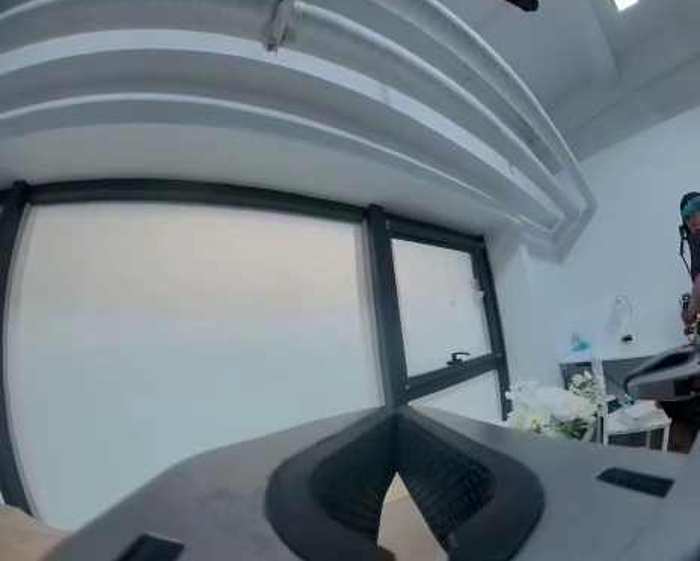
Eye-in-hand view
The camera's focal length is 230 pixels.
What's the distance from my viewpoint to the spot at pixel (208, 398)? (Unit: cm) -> 65.7 centimeters
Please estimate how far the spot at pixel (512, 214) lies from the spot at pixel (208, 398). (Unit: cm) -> 182.1 centimeters
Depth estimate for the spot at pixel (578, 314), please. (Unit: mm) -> 1479 millimeters
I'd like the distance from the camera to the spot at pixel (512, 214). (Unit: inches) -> 48.6 inches
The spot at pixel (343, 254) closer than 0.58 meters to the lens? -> no
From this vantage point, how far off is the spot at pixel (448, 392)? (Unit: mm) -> 1016 millimeters
